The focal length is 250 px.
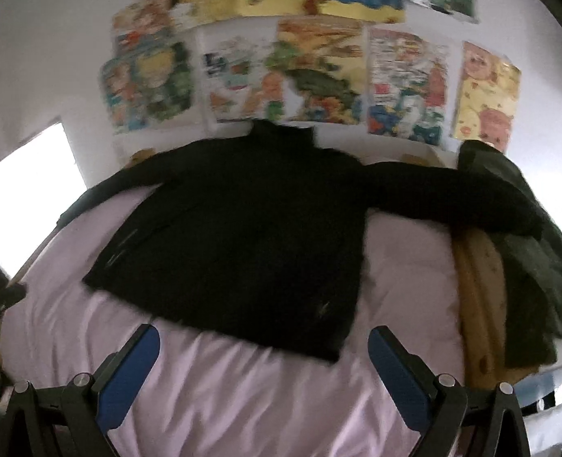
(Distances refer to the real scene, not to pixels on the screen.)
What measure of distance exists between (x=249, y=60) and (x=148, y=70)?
411 millimetres

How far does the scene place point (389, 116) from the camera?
0.709 m

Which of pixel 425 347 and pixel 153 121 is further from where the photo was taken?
pixel 153 121

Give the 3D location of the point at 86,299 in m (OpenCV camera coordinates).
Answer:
(-0.345, 0.119, 0.332)

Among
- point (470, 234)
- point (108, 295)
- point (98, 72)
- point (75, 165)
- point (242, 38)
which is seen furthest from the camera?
point (75, 165)

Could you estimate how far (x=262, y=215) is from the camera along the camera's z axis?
52.3cm

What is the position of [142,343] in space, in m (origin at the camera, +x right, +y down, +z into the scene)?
(-0.057, 0.047, 0.085)

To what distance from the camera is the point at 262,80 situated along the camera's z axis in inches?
28.45

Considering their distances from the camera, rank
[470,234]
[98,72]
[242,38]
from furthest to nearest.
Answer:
[98,72]
[242,38]
[470,234]

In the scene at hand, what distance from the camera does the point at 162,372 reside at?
0.258 m

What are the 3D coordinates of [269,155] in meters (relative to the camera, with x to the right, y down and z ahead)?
(-0.032, -0.215, 0.719)

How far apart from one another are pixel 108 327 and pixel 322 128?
804mm

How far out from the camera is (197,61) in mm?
698

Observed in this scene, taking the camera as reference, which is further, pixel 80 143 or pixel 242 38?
pixel 80 143

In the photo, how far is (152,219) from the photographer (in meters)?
0.501

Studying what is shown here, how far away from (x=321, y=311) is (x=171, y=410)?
0.236 meters

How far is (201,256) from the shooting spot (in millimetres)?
423

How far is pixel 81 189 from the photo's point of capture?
3.998 feet

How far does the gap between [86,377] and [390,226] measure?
0.521 meters

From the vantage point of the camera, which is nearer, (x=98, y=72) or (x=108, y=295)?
(x=108, y=295)

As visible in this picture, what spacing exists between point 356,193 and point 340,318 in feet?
1.132

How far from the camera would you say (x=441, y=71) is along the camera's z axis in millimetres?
558

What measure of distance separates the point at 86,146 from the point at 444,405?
1.540 meters
